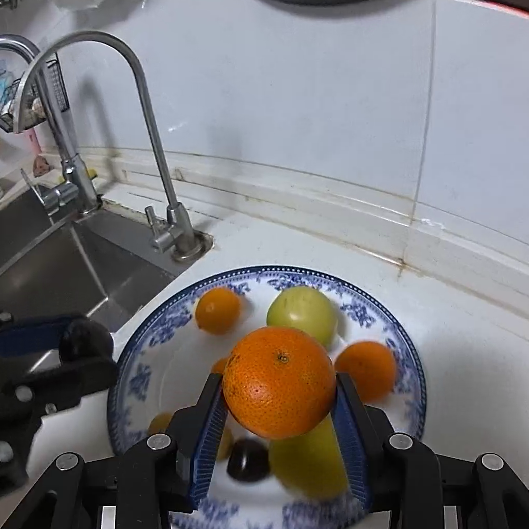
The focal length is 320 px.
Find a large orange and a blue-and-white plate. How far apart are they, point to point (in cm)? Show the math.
Large orange: at (278, 377), depth ≈ 10.4 cm
Blue-and-white plate: at (166, 360), depth ≈ 22.9 cm
Gap across the image ≈ 8.8 cm
Depth gap = 22.9 − 10.4 = 12.5 cm
Distance = √(gap across the image² + depth gap²) = √(8.8² + 12.5²) = 15.3 cm
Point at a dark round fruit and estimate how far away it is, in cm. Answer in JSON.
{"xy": [249, 454], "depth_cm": 16.0}
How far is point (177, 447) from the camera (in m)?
0.075
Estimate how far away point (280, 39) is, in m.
0.218
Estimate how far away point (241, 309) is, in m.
0.260
